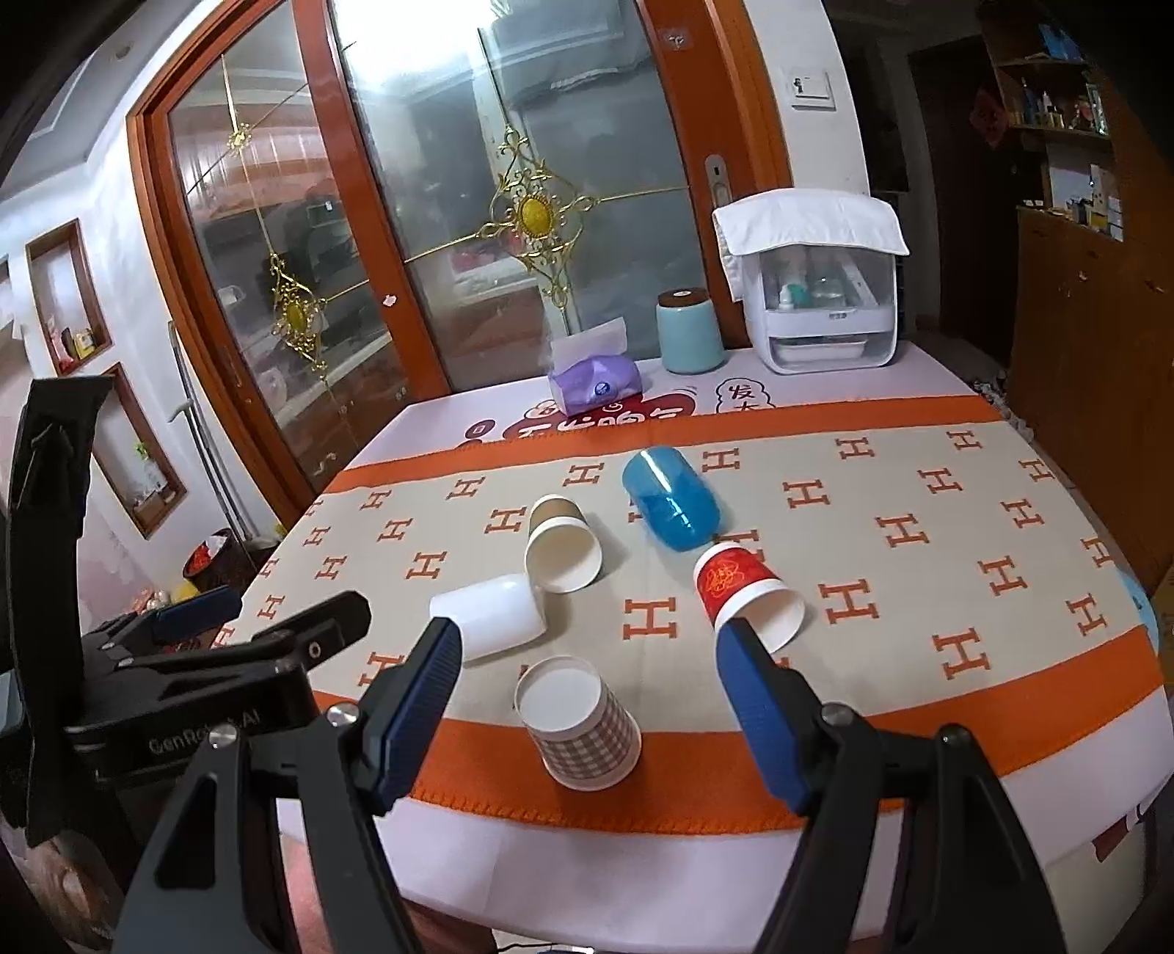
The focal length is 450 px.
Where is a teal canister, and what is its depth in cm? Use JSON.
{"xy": [690, 331], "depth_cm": 69.3}
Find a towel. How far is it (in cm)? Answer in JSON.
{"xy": [810, 224], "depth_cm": 49.8}
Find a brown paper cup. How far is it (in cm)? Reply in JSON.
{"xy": [562, 544], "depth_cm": 41.0}
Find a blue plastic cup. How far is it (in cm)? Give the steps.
Location: (672, 507)
Opposite edges: (643, 518), (702, 478)
Span in pixels = sqrt((702 - 643)^2 + (518 - 478)^2) = 71 px
True span ≈ 6.9 cm
Distance from the camera = focal length * true span / span in pixels = 450 * 6.9 / 71 = 43.7 cm
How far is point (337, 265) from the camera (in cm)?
88.3
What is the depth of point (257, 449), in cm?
115.6
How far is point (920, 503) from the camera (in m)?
0.38
